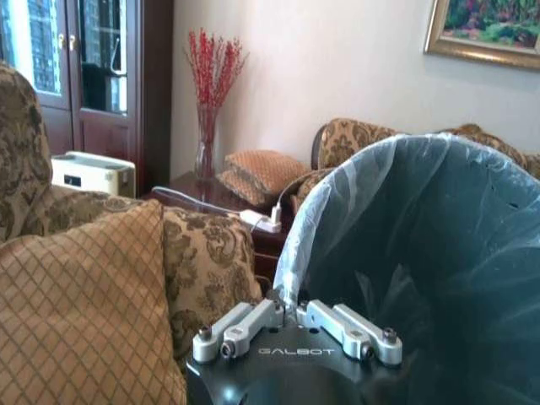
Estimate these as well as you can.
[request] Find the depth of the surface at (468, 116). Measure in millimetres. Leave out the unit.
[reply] 1922
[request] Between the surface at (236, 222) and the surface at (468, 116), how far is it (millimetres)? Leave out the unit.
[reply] 1893
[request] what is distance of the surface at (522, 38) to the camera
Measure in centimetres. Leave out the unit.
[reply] 182.3
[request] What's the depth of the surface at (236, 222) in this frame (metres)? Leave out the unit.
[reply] 0.868
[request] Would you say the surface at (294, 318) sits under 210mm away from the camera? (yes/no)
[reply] yes
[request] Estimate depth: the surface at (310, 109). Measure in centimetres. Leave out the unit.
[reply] 199.5
